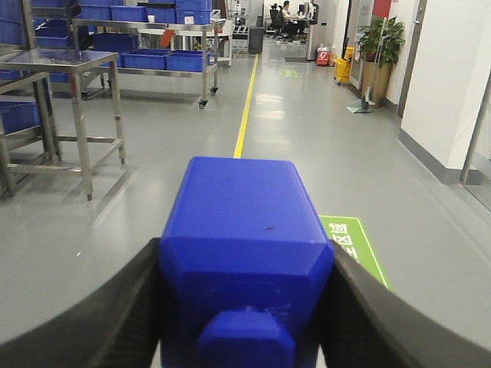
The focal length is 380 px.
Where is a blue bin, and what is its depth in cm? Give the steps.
Pixel: (19, 115)
Edge pixels: (16, 101), (23, 128)
Apparent size = √((23 − 16)² + (128 − 101)²) = 28 px
Actual size ≈ 18.2 cm
Distance = focal length × actual size ÷ apparent size = 380 × 18.2 ÷ 28 = 247.0 cm
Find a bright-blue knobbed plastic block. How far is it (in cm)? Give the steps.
Pixel: (246, 244)
Edge pixels: (160, 263), (333, 257)
Apparent size = √((333 − 160)² + (263 − 257)²) = 173 px
Actual size ≈ 4.4 cm
Distance = focal length × actual size ÷ apparent size = 380 × 4.4 ÷ 173 = 9.7 cm
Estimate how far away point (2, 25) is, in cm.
225.4
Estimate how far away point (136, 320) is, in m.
0.081
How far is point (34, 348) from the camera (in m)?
0.062
